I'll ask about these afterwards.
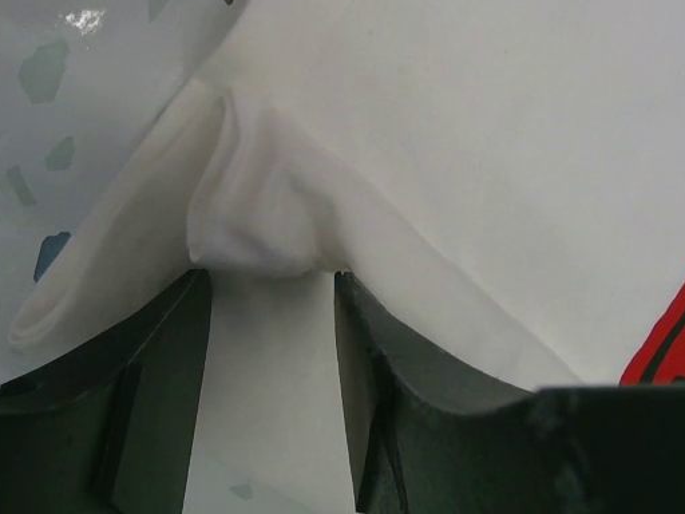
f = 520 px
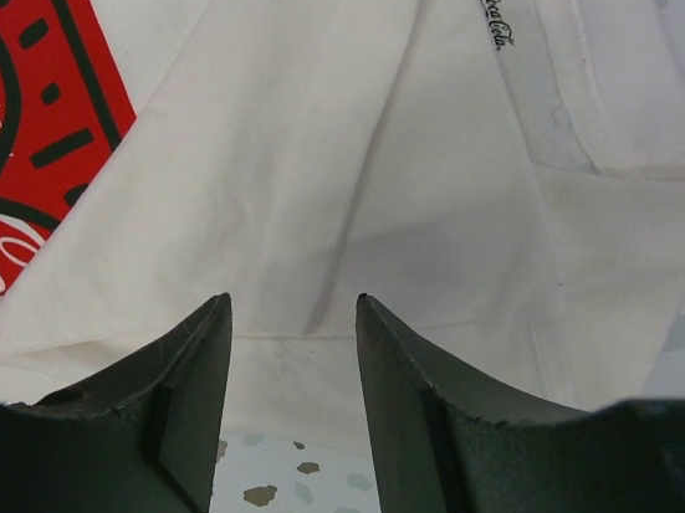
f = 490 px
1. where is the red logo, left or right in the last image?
left
